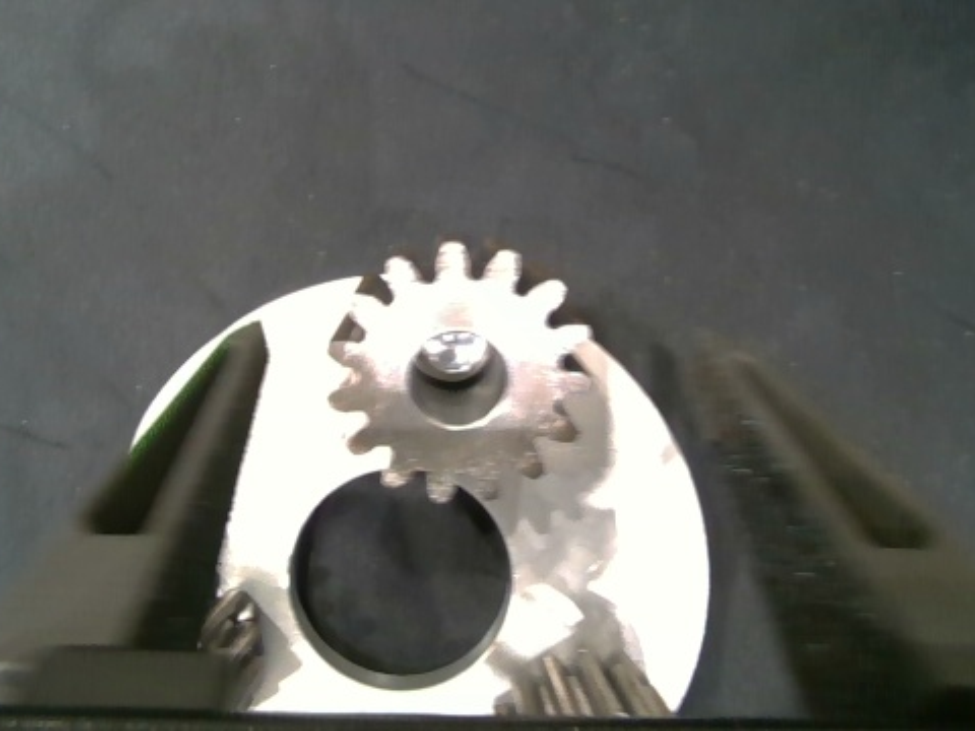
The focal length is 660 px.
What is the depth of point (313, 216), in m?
0.156
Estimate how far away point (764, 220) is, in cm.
15.5
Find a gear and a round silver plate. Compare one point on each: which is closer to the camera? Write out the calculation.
Gear: pixel (439, 417), depth ≈ 11.4 cm
Round silver plate: pixel (598, 520), depth ≈ 14.4 cm
Compare the depths: 11.4 < 14.4
Closer: gear
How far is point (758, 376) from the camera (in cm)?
10.7
